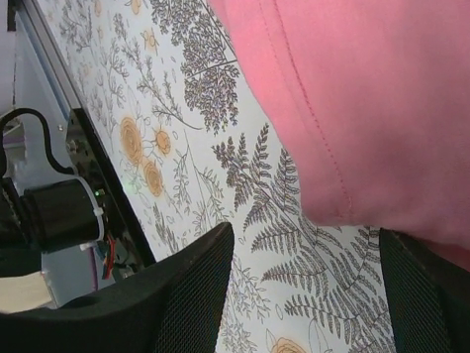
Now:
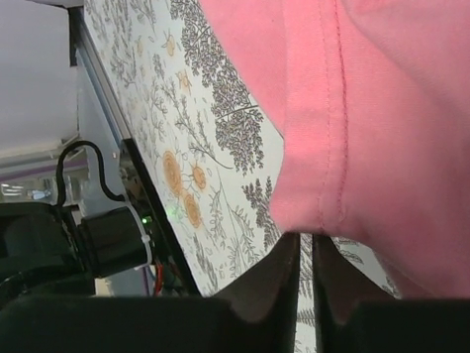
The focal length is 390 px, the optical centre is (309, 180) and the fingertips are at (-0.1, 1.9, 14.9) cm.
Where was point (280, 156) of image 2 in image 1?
[256, 110]
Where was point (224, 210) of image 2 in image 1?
[190, 174]
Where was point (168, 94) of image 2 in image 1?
[130, 56]
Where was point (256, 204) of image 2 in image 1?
[227, 163]
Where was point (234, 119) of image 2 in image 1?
[206, 77]
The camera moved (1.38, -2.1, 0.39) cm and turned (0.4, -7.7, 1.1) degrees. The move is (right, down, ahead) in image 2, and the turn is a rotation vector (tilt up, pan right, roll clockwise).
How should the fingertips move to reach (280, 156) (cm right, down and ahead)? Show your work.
Match in image 1: (256, 110)
Lens distortion: small
With the camera's turn undone = (256, 110) rotated by (-0.4, 7.7, -1.1) degrees = (307, 114)
Parallax in y = 114 - 156 = -42 px
Pixels from centre = 114 - 180 = -66 px
Depth = (focal length * move down - pixels from centre * move ahead) / parallax = (390 * (-2.1) - (-66) * 0.39) / (-42) = (-819 - (-25.74)) / (-42) = -793.26 / (-42) = 18.9 cm
Right of the camera = (x - centre x) * depth / focal length = (280 - 309) * 18.9 / 390 = -1.4 cm
Down from the camera = (y - centre y) * depth / focal length = (156 - 180) * 18.9 / 390 = -1.2 cm
From the fingertips = (right, down, depth) - fingertips = (-1.4, -1.2, 18.9) - (-0.1, 1.9, 14.9) = (-1.3, -3.1, 4.0) cm
Is that point where the fingertips would close? no
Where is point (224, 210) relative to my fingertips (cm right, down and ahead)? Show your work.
Match in image 1: (190, 174)
Lens distortion: small
With the camera's turn undone = (190, 174) rotated by (-0.4, 7.7, -1.1) degrees = (245, 179)
Parallax in y = 179 - 210 = -31 px
Pixels from centre = 179 - 180 = -1 px
Depth = (focal length * move down - pixels from centre * move ahead) / parallax = (390 * (-2.1) - (-1) * 0.39) / (-31) = (-819 - (-0.39)) / (-31) = -818.61 / (-31) = 26.4 cm
Right of the camera = (x - centre x) * depth / focal length = (224 - 309) * 26.4 / 390 = -5.8 cm
Down from the camera = (y - centre y) * depth / focal length = (210 - 180) * 26.4 / 390 = 2.0 cm
From the fingertips = (right, down, depth) - fingertips = (-5.8, 2.0, 26.4) - (-0.1, 1.9, 14.9) = (-5.7, 0.1, 11.5) cm
Is that point where the fingertips would close? no
